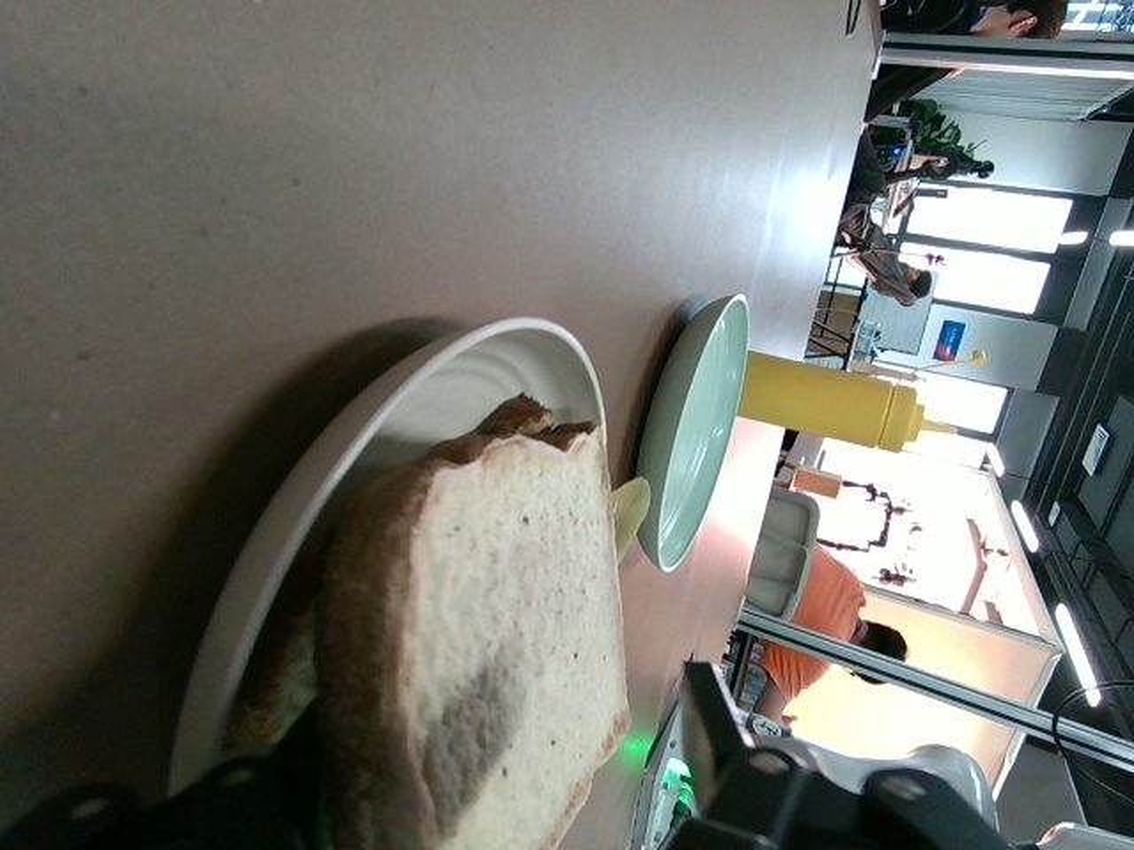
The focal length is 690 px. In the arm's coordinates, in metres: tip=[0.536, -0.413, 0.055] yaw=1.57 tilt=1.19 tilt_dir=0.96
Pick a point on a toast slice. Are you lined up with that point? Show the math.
Toast slice: pixel (470, 664)
Going straight down, the gripper lands at: (529, 692)
Offset right in the picture: about -0.013 m
Offset up in the picture: about 0.024 m
Picture right, in the arm's axes = (cos(yaw), sin(yaw)) = (cos(1.57), sin(1.57)) = (0.001, 1.000)
Picture up, in the arm's axes = (-sin(yaw), cos(yaw)) = (-1.000, 0.001)
Move = offset right * picture right + offset up * picture up = -0.013 * (0.001, 1.000) + 0.024 * (-1.000, 0.001) = (-0.024, -0.013) m
New position = tip + move = (0.536, -0.413) + (-0.024, -0.013) = (0.512, -0.426) m
Distance to move = sqrt((-0.024)^2 + (-0.013)^2) = 0.027 m
Lined up (within 0.02 m)? 0.027 >= 0.02, so no
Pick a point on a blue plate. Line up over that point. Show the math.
Blue plate: pixel (683, 402)
Going straight down, the gripper lands at: (529, 692)
Offset right in the picture: about 0.242 m
Offset up in the picture: about -0.080 m (measured in the arm's xy plane; from this camera angle, the point appears above the landing spot)
Picture right, in the arm's axes = (cos(yaw), sin(yaw)) = (cos(1.57), sin(1.57)) = (0.001, 1.000)
Picture up, in the arm's axes = (-sin(yaw), cos(yaw)) = (-1.000, 0.001)
Move = offset right * picture right + offset up * picture up = 0.242 * (0.001, 1.000) + (-0.080) * (-1.000, 0.001) = (0.080, 0.242) m
New position = tip + move = (0.536, -0.413) + (0.080, 0.242) = (0.616, -0.171) m
Distance to move = sqrt(0.080^2 + 0.242^2) = 0.255 m
Lined up before moving (within 0.02 m)? 0.255 >= 0.02, so no
